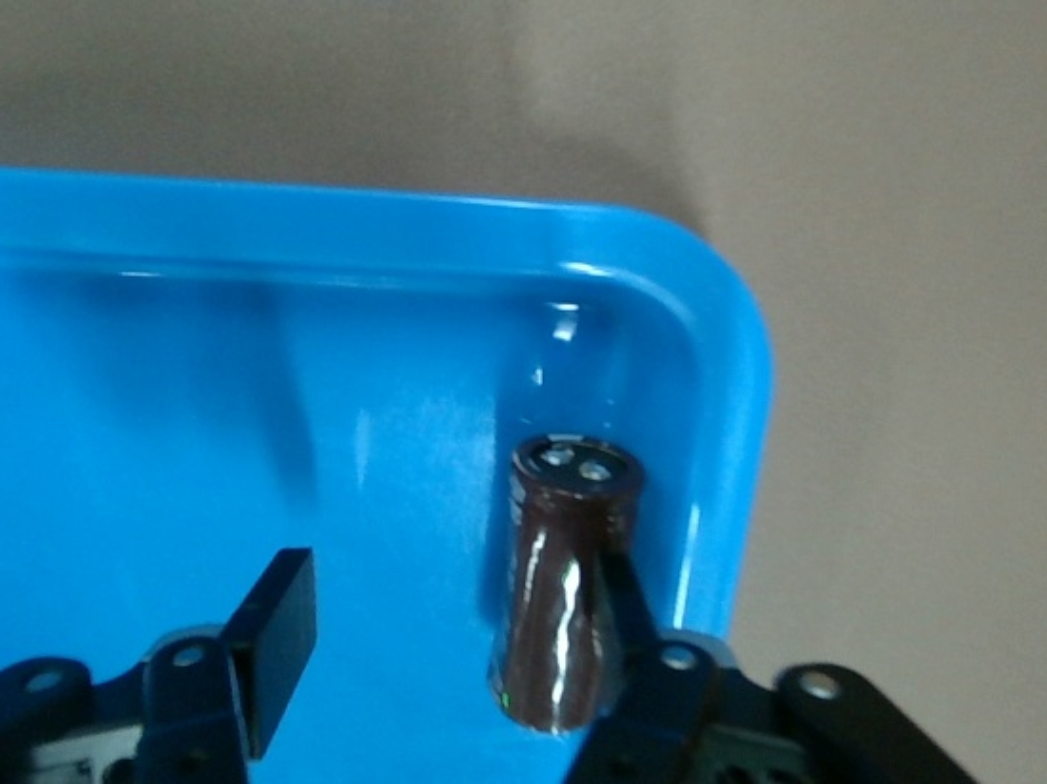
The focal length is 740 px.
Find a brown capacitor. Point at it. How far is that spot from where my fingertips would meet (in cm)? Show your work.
Where the fingertips would meet: pixel (450, 614), depth ≈ 16.4 cm
Brown capacitor: pixel (562, 583), depth ≈ 15.7 cm
Ahead = object depth - fingertip depth = 15.7 - 16.4 = -0.7 cm
Right of the fingertips ≈ 2.4 cm
Down from the fingertips ≈ -1.0 cm
Total distance = sqrt(ahead^2 + right^2 + down^2) = sqrt((-0.7)^2 + 2.4^2 + (-1.0)^2) = 2.7 cm
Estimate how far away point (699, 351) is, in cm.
14.0
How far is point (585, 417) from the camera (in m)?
0.174
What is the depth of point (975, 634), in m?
0.198
